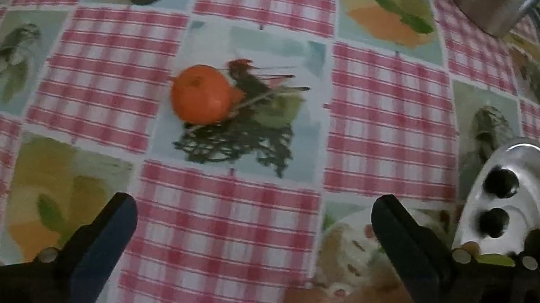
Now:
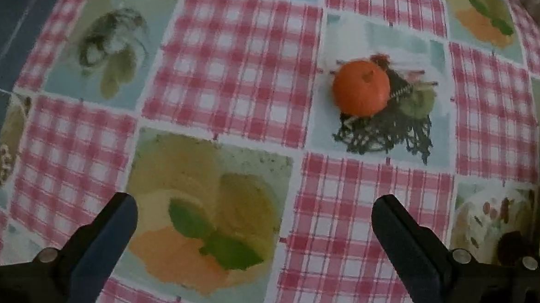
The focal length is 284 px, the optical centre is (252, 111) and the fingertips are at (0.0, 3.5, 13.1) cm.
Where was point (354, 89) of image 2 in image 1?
[182, 95]
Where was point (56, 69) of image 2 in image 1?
out of view
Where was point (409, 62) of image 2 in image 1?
[275, 66]
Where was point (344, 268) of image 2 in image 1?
[182, 278]
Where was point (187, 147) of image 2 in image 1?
[53, 150]
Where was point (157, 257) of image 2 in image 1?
[29, 246]
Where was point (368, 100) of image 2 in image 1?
[198, 107]
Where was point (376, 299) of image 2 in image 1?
out of view
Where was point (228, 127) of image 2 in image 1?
[84, 133]
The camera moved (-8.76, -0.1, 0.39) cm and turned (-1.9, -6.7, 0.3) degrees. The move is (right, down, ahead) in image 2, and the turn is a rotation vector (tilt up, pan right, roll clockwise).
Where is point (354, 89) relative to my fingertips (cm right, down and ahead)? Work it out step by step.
Same point in image 1: (182, 95)
Lens distortion: small
Without the rotation = (182, 95) rotated by (1.9, 6.7, -0.3) degrees = (216, 86)
Parallax in x = 216 - 354 = -138 px
Pixels from centre = 216 - 252 = -36 px
Depth = (focal length * move right - pixels from centre * move ahead) / parallax = (284 * (-8.76) - (-36) * 0.39) / (-138) = (-2487.84 - (-14.04)) / (-138) = -2473.8 / (-138) = 17.9 cm
Right of the camera ≈ 6.8 cm
Down from the camera ≈ -1.5 cm
Offset = (right, down, depth) - fingertips = (6.8, -1.5, 17.9) - (0.0, 3.5, 13.1) = (6.8, -5.0, 4.8) cm
Is that point where the fingertips would close? no
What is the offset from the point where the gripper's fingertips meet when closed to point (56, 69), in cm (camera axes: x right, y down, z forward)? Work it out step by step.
Same point in image 1: out of view, so can't triangulate
Estimated depth ≈ 22.5 cm
Right of the camera ≈ -18.9 cm
Down from the camera ≈ -4.1 cm
Offset = (right, down, depth) - fingertips = (-18.9, -4.1, 22.5) - (0.0, 3.5, 13.1) = (-18.9, -7.6, 9.4) cm
Is that point where the fingertips would close? no
